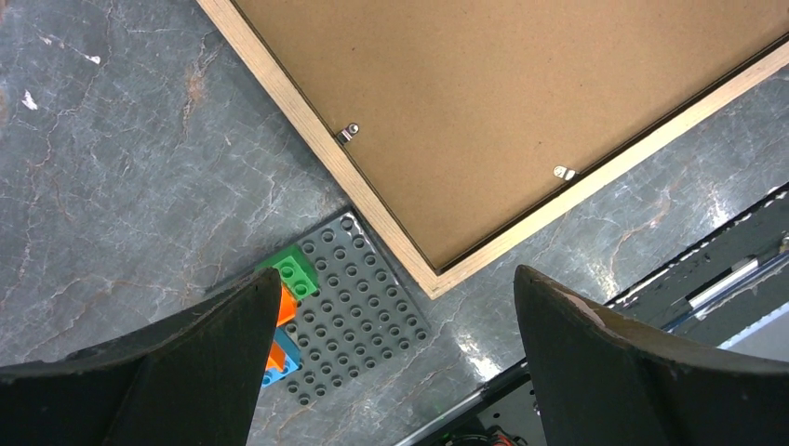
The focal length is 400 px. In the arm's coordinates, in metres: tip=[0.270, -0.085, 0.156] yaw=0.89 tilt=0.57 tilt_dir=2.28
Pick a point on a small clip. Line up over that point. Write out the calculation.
Small clip: at (349, 132)
Spot straight below the gripper: (375, 192)
Gap right in the picture ~ -0.016 m
Gap up in the picture ~ 0.039 m
Picture right, in the arm's axes = (cos(yaw), sin(yaw)) = (cos(0.89), sin(0.89)) = (0.629, 0.777)
Picture up, in the arm's axes = (-sin(yaw), cos(yaw)) = (-0.777, 0.629)
Move = gap right * picture right + gap up * picture up = -0.016 * (0.629, 0.777) + 0.039 * (-0.777, 0.629) = (-0.040, 0.012) m
New position = tip + move = (0.270, -0.085) + (-0.040, 0.012) = (0.230, -0.073) m
Length of the move = sqrt((-0.040)**2 + 0.012**2) = 0.042 m
Lined up before moving (within 0.02 m)? 0.042 >= 0.02, so no
